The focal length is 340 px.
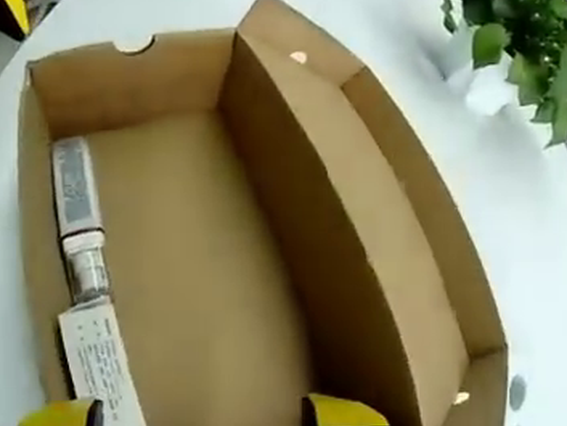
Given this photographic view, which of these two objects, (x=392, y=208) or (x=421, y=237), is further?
(x=421, y=237)

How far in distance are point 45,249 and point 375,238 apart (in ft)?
0.571

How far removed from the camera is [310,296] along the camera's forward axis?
216 mm

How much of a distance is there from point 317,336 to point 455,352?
0.109 metres

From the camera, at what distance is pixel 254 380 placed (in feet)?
0.640

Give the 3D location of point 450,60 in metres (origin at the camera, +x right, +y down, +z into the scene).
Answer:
(0.303, -0.264, 0.495)

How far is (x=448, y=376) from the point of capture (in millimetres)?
182

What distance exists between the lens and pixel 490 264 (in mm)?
330

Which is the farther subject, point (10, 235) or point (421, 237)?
point (421, 237)

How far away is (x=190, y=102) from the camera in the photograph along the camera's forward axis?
267mm

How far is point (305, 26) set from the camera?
25.6cm

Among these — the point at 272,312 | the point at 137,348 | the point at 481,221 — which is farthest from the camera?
the point at 481,221

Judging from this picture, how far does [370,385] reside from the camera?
166 mm

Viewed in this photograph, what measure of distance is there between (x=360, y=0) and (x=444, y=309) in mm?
604

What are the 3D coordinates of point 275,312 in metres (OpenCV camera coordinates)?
(-0.004, 0.066, 0.221)

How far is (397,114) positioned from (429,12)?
2.260ft

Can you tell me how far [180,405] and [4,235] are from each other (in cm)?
17.7

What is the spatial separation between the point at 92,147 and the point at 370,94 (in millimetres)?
262

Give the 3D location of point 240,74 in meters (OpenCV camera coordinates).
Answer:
(-0.028, -0.104, 0.240)

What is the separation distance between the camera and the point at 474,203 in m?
0.367

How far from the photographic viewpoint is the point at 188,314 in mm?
202

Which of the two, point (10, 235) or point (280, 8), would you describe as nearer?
point (10, 235)

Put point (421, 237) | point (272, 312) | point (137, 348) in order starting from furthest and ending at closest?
point (421, 237) → point (272, 312) → point (137, 348)
